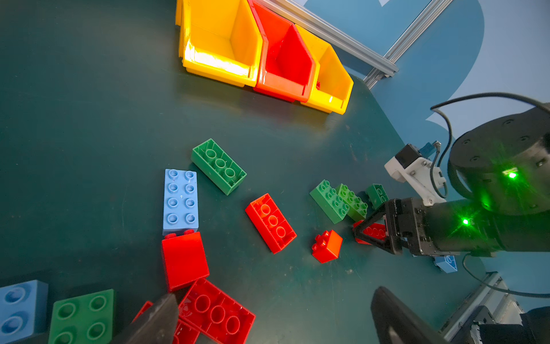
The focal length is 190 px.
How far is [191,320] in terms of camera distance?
6.13 inches

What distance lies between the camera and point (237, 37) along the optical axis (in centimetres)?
37.0

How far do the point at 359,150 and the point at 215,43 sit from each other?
382mm

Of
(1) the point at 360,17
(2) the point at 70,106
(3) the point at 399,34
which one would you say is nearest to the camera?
(2) the point at 70,106

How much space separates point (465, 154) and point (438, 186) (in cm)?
8.8

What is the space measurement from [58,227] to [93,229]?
0.88 inches

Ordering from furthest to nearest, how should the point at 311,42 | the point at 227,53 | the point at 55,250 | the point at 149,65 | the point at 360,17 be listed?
the point at 360,17
the point at 311,42
the point at 227,53
the point at 149,65
the point at 55,250

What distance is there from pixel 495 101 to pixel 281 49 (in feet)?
1.952

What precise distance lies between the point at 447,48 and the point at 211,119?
30.89 inches

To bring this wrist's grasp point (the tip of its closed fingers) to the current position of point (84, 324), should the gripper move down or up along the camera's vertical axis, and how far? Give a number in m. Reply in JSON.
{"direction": "down", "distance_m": 0.035}

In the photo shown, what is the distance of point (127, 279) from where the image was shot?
0.537 ft

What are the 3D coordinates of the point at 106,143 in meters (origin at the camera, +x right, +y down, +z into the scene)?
(-0.172, -0.044, 0.202)

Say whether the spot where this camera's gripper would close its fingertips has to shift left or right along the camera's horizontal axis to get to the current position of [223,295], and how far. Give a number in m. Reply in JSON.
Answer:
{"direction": "left", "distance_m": 0.042}

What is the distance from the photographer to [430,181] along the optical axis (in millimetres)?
253

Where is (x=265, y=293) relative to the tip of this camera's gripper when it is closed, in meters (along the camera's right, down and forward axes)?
(-0.004, 0.059, 0.119)

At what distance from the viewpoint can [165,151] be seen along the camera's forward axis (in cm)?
23.0

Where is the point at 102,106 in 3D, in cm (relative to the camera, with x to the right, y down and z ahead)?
(-19.1, -8.7, 21.7)

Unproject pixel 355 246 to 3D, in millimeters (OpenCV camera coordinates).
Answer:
(139, 89, 314)

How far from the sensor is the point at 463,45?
22.57 inches

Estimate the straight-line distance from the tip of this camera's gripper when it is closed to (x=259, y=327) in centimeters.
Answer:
13.1

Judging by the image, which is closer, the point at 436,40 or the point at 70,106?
the point at 70,106

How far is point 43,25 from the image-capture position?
0.228 metres

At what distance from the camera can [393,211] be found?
0.255 m

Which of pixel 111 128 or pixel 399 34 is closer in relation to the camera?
pixel 111 128

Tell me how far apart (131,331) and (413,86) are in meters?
0.893

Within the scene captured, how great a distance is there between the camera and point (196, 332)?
0.500 ft

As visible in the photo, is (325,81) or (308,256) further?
(325,81)
